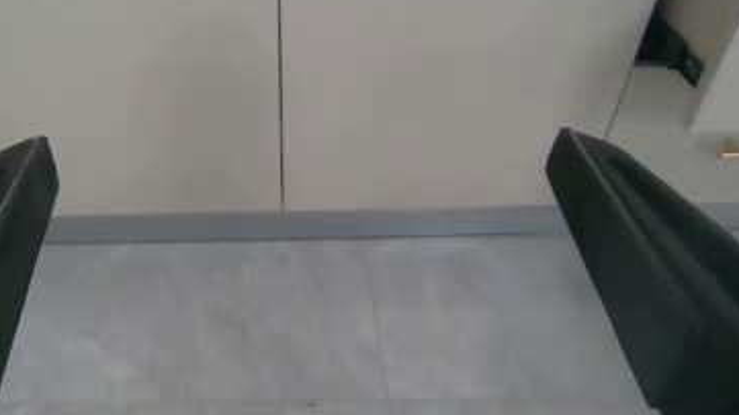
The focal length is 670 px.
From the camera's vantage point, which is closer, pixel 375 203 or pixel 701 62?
pixel 701 62

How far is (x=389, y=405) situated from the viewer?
0.85 metres

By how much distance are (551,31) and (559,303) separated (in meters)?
0.40

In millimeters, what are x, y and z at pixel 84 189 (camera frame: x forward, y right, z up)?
(845, -380, 24)

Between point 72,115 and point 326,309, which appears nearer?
point 72,115

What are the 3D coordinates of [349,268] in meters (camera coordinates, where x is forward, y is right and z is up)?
(1.019, -0.035, -0.092)

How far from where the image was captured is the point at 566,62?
0.82 m

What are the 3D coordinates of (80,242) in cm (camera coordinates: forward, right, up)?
(98.9, -45.0, -5.5)

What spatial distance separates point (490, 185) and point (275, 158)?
0.978 ft

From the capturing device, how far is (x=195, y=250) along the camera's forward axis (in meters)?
1.01

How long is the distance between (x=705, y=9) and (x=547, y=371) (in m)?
0.47

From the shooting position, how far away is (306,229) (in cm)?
104.0

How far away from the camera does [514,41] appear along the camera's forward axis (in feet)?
2.60

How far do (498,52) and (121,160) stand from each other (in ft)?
1.57

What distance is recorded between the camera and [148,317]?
2.970 ft

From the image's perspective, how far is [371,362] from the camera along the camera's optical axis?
2.941 feet

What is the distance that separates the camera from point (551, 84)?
2.760 ft

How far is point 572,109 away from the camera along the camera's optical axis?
87.1cm

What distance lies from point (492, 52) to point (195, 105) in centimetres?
35.3

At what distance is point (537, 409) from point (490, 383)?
0.06 m
